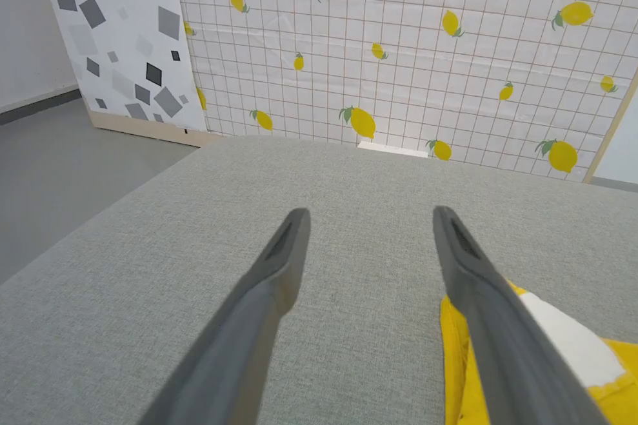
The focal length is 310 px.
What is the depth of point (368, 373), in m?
0.198
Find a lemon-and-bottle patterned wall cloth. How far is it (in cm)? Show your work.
Pixel: (466, 66)
Edge pixels: (195, 77), (633, 77)
Size in the image = 633 - 195 = 438 px
True size ≈ 125.3 cm
Depth = focal length × true size / size in the image = 310 × 125.3 / 438 = 88.7 cm
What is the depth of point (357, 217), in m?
0.321
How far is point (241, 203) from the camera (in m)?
0.337
